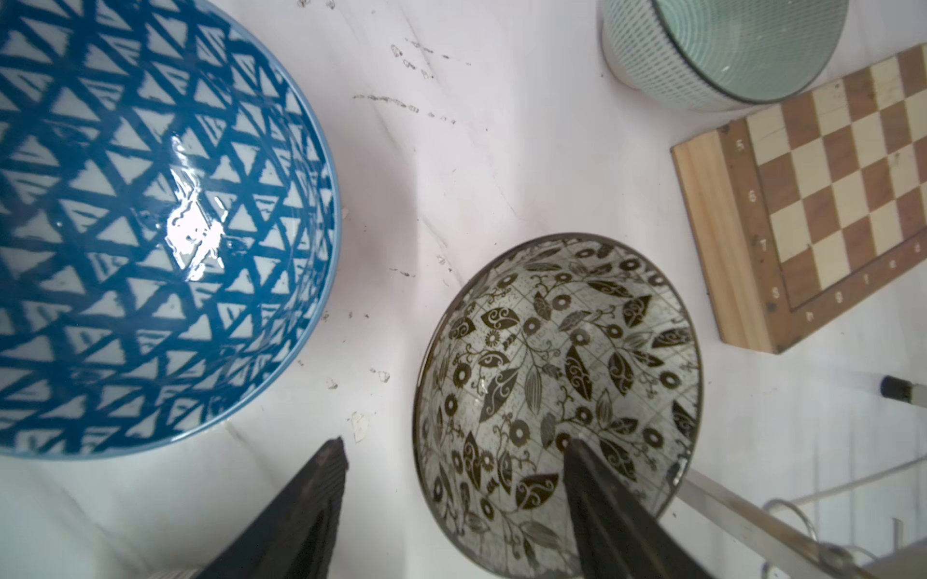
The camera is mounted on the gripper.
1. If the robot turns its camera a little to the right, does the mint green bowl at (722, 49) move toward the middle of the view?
yes
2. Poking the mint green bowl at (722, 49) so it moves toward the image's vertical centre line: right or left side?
right
